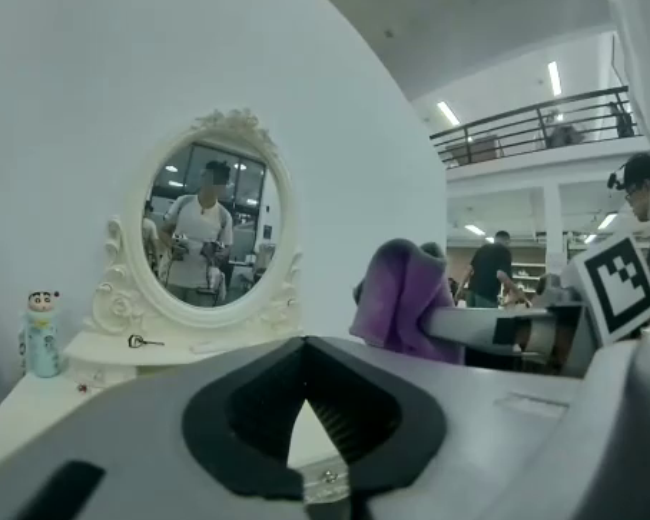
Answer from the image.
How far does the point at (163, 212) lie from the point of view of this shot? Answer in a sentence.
The point at (163, 212) has a depth from the camera of 0.529 m.
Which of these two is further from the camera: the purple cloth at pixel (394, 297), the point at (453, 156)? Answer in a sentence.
Of the purple cloth at pixel (394, 297) and the point at (453, 156), the more remote from the camera is the point at (453, 156).
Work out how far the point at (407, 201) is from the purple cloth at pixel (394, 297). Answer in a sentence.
The point at (407, 201) and the purple cloth at pixel (394, 297) sit about 1.267 m from each other.
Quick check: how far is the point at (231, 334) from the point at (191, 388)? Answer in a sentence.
The point at (231, 334) and the point at (191, 388) sit about 0.675 m from each other.
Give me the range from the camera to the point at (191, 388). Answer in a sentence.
The depth at the point at (191, 388) is 0.061 m.
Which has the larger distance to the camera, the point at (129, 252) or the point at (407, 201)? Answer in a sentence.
Ranking the point at (129, 252) and the point at (407, 201) by depth, the farther comes out as the point at (407, 201).
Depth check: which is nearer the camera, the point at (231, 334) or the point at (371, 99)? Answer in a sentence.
Of the point at (231, 334) and the point at (371, 99), the lower depth value goes to the point at (231, 334).
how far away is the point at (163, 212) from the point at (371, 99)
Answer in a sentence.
Measured point to point, the point at (371, 99) and the point at (163, 212) are 1.209 m apart.
